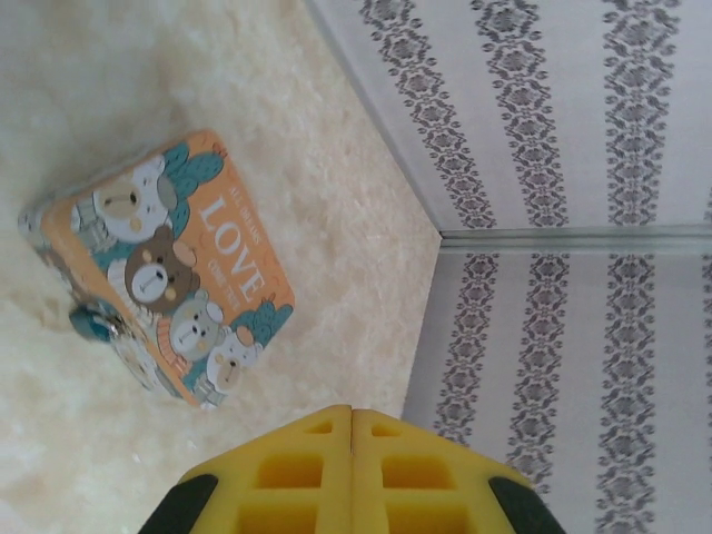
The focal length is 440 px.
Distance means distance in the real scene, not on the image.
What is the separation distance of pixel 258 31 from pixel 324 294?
12.10 inches

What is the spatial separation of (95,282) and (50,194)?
3.11 inches

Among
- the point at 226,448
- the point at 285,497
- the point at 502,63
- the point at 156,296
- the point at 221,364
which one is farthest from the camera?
the point at 502,63

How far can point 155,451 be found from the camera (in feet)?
1.195

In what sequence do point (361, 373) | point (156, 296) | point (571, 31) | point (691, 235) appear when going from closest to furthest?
point (156, 296) → point (571, 31) → point (361, 373) → point (691, 235)

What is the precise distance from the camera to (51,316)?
11.64 inches

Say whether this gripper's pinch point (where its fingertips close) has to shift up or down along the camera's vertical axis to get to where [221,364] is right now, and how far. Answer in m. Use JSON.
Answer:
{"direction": "down", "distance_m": 0.036}

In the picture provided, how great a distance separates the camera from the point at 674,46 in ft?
1.620

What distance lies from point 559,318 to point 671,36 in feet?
1.528

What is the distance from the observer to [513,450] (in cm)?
72.5

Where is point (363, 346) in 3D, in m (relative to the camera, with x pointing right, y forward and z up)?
(0.022, 0.653, -0.113)

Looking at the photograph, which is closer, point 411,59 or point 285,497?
point 285,497

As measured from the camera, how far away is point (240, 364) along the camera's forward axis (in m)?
0.345

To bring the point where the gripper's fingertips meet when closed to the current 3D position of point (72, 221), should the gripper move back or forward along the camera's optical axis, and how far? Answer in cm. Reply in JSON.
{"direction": "forward", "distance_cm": 14.3}

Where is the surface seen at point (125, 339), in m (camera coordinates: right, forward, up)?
(-0.157, 0.306, -0.049)

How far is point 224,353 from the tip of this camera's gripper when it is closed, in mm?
256

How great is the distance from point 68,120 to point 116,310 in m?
0.140

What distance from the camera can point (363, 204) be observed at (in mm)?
643

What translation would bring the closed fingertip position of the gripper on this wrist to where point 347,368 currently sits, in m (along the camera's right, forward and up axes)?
(-0.002, 0.524, -0.104)

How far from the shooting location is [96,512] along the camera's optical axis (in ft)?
1.062

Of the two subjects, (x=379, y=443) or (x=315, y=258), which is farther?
(x=315, y=258)

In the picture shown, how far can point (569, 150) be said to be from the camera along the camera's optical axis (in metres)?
0.669

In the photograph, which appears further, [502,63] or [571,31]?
[502,63]

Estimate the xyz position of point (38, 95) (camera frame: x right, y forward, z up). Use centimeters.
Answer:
(-20.5, 28.5, 11.6)

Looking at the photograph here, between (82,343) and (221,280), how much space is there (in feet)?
0.354

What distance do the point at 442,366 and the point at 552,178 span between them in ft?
1.297

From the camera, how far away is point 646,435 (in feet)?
2.134
